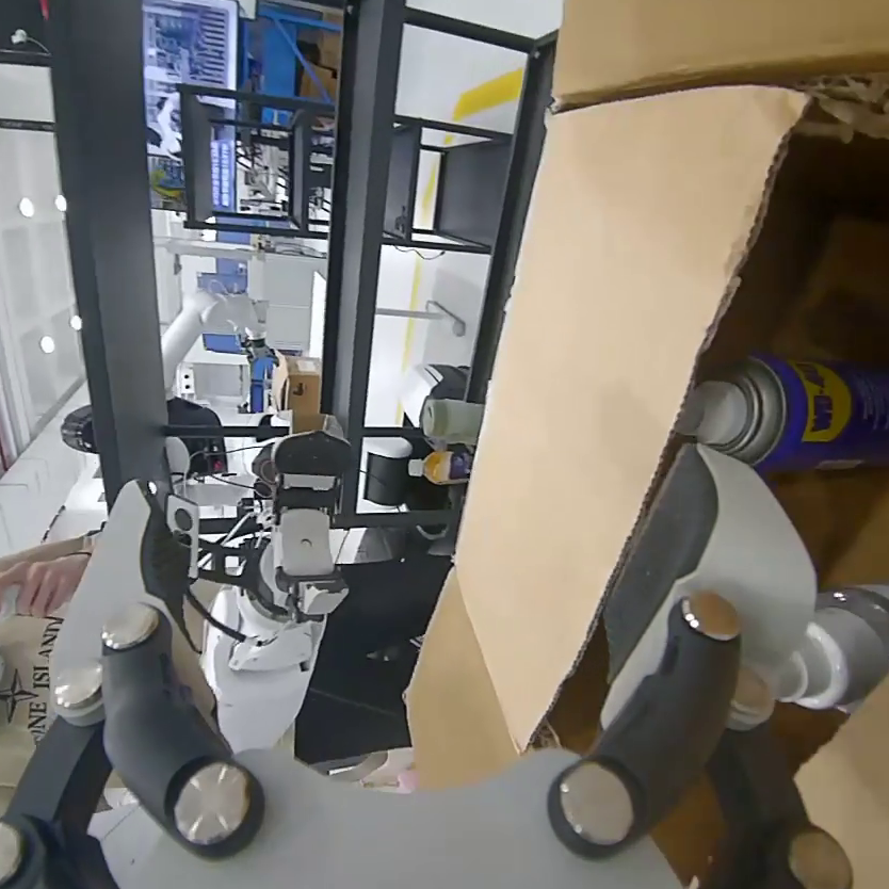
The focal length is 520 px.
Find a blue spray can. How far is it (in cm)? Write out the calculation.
Pixel: (838, 410)
Endpoints: (811, 469), (820, 361)
Span in the image = sqrt((820 - 811)^2 + (469 - 361)^2) = 108 px
Physical span: about 4.2 cm
Depth = focal length * physical span / span in the image = 520 * 4.2 / 108 = 20.2 cm
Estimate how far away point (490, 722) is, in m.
0.25
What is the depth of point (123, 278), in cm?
65.3
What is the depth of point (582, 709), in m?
0.21
